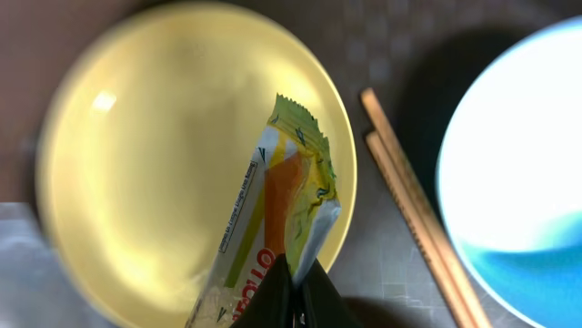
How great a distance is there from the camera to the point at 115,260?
180 mm

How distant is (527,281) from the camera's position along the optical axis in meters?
0.135

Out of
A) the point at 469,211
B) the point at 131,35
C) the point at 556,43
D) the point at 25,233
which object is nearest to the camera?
the point at 556,43

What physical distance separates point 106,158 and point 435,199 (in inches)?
7.72

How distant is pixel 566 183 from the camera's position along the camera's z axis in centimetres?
14.8

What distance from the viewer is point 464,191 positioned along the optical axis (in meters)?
0.149

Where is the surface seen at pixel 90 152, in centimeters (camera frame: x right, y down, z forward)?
(-12.5, -0.7, 18.0)

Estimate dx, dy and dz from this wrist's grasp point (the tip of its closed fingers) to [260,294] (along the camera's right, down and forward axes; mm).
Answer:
(-6, -4, -29)

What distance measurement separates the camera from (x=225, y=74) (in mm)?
177

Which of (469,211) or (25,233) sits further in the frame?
(25,233)

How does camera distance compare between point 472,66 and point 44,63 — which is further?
point 44,63

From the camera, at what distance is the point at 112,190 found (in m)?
0.184

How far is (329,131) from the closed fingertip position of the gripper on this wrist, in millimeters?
85

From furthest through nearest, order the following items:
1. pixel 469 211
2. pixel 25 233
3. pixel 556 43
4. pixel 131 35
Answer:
pixel 25 233, pixel 131 35, pixel 469 211, pixel 556 43

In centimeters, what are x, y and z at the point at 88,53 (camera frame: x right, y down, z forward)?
(-14.2, -7.7, 20.2)

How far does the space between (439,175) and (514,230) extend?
0.238 feet

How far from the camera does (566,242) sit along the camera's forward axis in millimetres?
147

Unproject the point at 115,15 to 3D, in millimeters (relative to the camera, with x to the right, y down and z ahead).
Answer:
(-122, -102, 200)

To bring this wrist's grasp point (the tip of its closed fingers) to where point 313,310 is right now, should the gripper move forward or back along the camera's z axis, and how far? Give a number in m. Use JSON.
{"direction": "back", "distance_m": 0.035}

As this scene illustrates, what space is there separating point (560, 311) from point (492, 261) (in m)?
0.031

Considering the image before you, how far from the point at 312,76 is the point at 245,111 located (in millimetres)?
46

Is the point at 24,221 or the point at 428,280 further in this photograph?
the point at 24,221

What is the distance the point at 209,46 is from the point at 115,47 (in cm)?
5.7

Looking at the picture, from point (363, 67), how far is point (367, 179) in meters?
0.065

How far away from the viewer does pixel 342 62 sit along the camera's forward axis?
0.567 ft

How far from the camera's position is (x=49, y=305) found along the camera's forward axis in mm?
190

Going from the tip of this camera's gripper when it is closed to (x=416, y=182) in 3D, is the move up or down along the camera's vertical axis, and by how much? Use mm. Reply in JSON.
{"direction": "up", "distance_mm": 24}
